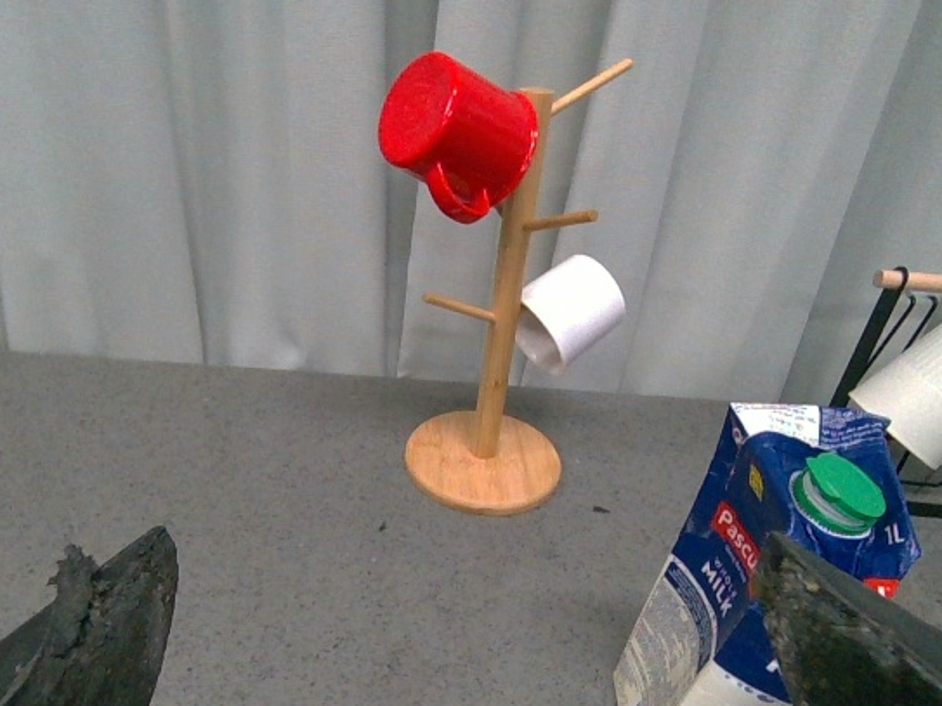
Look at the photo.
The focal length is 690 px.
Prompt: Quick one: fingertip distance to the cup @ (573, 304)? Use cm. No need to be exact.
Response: It measures 43 cm.

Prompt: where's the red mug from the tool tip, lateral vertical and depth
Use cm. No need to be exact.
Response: Go 3 cm to the right, 2 cm up and 33 cm forward.

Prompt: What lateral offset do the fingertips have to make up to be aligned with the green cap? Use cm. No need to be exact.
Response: Around 16 cm to the right.

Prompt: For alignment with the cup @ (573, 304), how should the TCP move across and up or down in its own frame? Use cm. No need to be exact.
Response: The alignment correction needed for the cup @ (573, 304) in the gripper frame is 12 cm to the right and 10 cm down.

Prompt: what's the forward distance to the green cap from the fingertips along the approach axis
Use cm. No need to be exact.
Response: Close to 13 cm.

